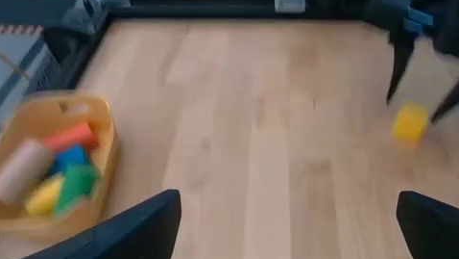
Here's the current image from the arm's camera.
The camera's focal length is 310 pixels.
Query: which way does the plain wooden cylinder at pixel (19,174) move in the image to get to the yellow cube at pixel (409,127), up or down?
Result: up
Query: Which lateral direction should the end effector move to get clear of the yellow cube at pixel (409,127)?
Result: left
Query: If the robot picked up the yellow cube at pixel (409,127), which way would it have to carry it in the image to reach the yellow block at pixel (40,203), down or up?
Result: down
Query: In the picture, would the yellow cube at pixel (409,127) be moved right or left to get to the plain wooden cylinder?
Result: left
